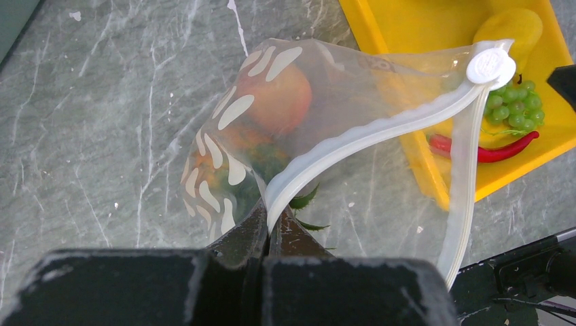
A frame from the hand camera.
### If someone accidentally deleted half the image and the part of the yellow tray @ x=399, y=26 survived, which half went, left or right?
Left

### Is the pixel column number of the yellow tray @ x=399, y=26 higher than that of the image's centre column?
Yes

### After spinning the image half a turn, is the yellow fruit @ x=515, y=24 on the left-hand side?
Yes

